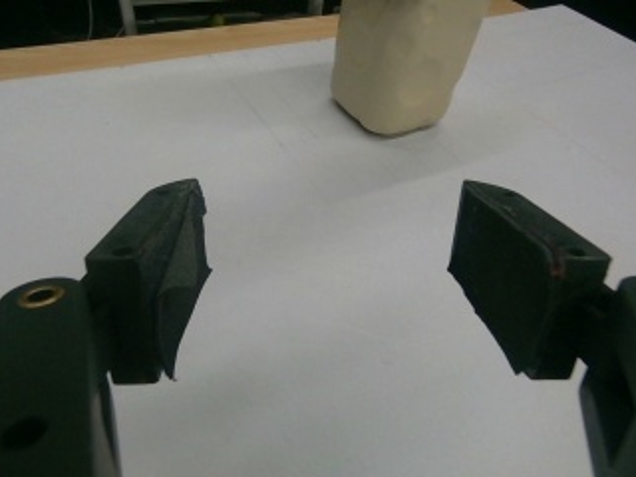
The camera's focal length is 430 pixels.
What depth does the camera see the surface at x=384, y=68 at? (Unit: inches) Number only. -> 11.7
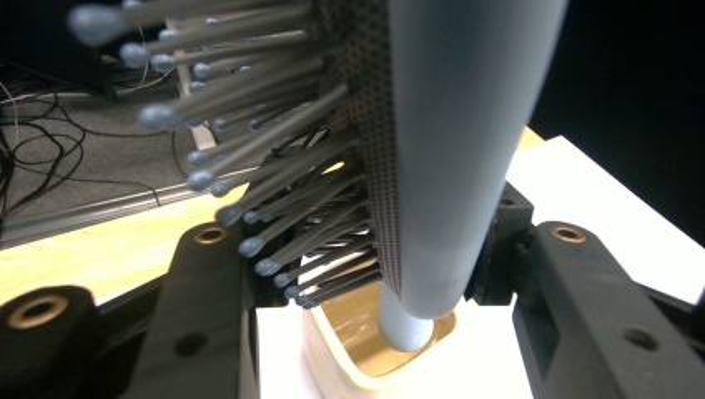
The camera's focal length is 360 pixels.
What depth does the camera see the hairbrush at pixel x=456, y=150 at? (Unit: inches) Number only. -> 2.0
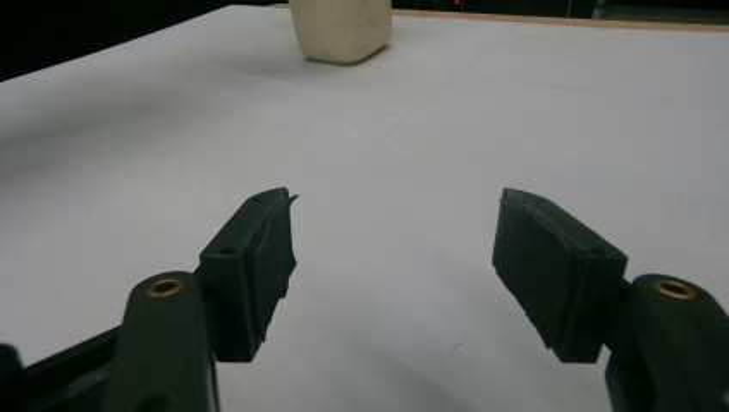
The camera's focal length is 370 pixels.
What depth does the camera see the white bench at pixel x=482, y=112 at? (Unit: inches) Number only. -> 10.4
